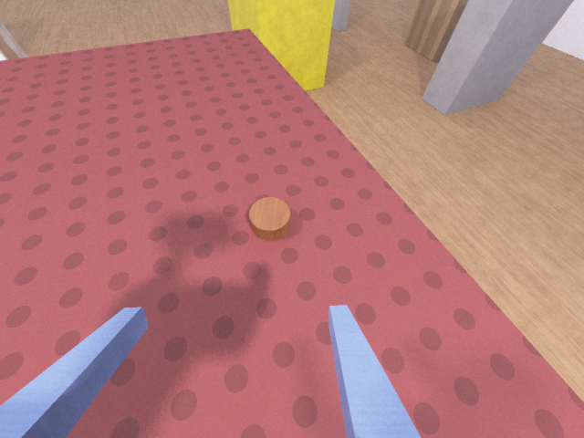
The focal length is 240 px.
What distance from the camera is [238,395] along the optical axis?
17.5cm

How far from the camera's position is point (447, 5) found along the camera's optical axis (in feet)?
5.615

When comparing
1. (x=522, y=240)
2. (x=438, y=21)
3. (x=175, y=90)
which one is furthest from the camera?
(x=438, y=21)

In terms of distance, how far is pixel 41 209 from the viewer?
10.40 inches

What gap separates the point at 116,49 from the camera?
497 millimetres

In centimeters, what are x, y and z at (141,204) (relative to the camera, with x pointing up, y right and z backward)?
(1.6, -17.0, -27.1)

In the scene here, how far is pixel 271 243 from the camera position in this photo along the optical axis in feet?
0.810

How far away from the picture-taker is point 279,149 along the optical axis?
1.086ft

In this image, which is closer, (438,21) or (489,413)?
(489,413)

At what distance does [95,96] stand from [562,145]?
83.12 inches

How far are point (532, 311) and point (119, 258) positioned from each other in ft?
3.941

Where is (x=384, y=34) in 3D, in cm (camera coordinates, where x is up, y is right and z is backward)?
(174.2, 87.3, -225.4)

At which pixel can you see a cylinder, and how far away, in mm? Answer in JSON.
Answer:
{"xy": [270, 218], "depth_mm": 238}

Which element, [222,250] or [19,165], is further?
[19,165]

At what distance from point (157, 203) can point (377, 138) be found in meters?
1.334

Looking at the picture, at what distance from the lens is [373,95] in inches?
63.88

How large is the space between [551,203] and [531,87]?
1.208 metres

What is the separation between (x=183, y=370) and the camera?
0.599ft
